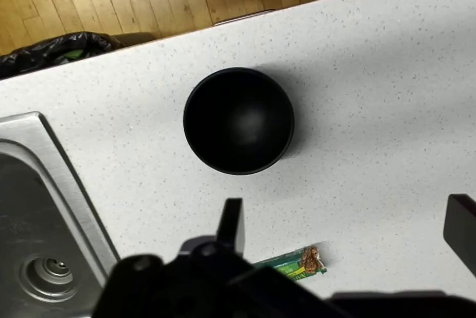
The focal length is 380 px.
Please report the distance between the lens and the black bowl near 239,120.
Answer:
46.9 centimetres
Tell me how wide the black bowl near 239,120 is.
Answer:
12.1 centimetres
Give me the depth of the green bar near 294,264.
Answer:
55.8 centimetres
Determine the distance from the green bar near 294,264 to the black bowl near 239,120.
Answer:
23.1 centimetres
